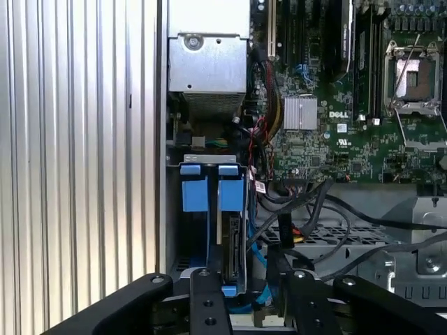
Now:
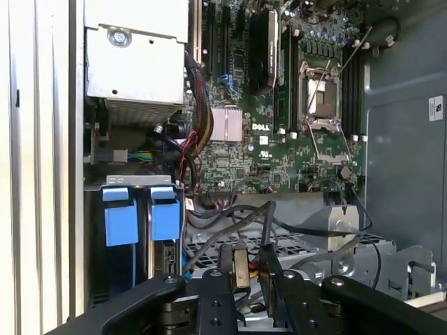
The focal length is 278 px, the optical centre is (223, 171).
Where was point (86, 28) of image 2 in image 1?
[168, 38]
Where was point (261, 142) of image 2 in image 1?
[339, 130]
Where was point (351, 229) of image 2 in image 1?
[444, 223]
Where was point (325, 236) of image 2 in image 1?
[409, 229]
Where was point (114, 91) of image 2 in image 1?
[189, 86]
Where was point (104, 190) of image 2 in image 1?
[182, 166]
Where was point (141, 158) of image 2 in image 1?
[217, 144]
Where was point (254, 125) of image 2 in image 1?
[331, 113]
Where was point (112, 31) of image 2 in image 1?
[188, 38]
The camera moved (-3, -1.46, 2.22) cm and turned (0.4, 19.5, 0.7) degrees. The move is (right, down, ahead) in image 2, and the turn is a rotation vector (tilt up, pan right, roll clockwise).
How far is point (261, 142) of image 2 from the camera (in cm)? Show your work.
Match in image 1: (339, 130)
Lens distortion: small
Without the rotation = (339, 130) rotated by (-0.4, -19.5, -0.7) degrees = (238, 134)
Disparity in x = 238 - 261 = -23 px
Pixels from centre = 238 - 223 = 15 px
Depth = (focal length * move right - pixels from centre * move ahead) / disparity = (278 * (-3) - 15 * 2.22) / (-23) = (-834 - 33.3) / (-23) = -867.3 / (-23) = 37.7 cm
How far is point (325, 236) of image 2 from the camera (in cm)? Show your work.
Match in image 1: (409, 229)
Lens distortion: small
Without the rotation = (409, 229) rotated by (-0.4, -19.5, -0.7) degrees = (295, 221)
Disparity in x = 295 - 325 = -30 px
Pixels from centre = 295 - 223 = 72 px
Depth = (focal length * move right - pixels from centre * move ahead) / disparity = (278 * (-3) - 72 * 2.22) / (-30) = (-834 - 159.84) / (-30) = -993.84 / (-30) = 33.1 cm
